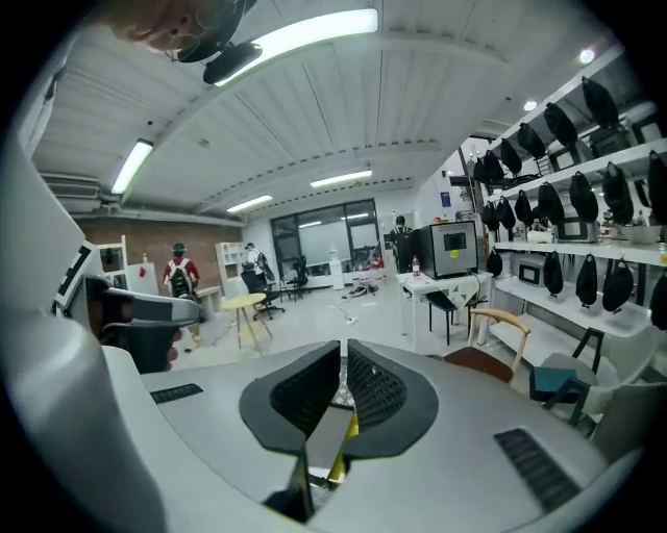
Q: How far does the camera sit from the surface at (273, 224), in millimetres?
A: 4864 mm
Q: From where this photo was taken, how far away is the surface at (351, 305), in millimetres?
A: 3005 mm
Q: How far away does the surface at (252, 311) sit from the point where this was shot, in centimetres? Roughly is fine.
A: 315 cm
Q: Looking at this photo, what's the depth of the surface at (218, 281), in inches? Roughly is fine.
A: 145 in
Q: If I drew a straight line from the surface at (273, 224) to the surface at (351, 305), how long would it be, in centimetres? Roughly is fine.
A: 372 cm
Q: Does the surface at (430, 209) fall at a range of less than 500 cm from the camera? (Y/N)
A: Y
